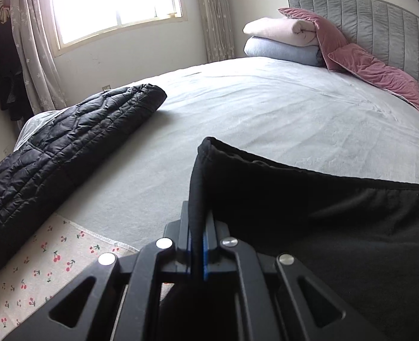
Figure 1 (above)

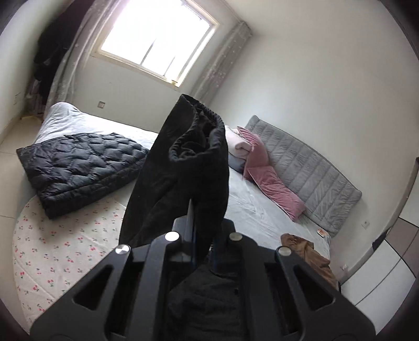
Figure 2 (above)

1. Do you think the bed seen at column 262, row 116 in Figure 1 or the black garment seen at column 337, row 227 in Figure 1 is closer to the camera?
black garment
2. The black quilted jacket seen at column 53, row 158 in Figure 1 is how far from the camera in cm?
19.6
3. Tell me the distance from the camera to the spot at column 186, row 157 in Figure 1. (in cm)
26.4
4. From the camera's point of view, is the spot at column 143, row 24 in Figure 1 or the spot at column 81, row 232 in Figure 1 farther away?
spot at column 143, row 24 in Figure 1
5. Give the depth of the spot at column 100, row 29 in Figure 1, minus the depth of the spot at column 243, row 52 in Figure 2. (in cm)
-118.8
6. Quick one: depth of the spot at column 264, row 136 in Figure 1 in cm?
28.9
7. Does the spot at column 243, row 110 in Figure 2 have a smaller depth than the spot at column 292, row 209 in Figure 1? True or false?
False
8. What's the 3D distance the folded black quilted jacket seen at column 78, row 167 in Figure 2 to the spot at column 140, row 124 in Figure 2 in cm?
189.1
